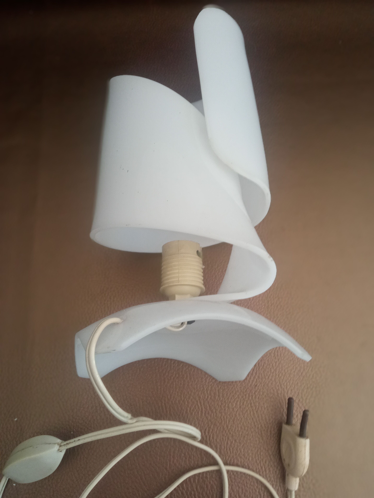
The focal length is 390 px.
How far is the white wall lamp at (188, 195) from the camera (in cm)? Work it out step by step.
Endpoints: (199, 13), (268, 349)
True span ≈ 25.9 cm
Span in pixels = √((268 - 199)² + (349 - 13)²) = 343 px
Distance = focal length × true span / span in pixels = 390 × 25.9 / 343 = 29.4 cm
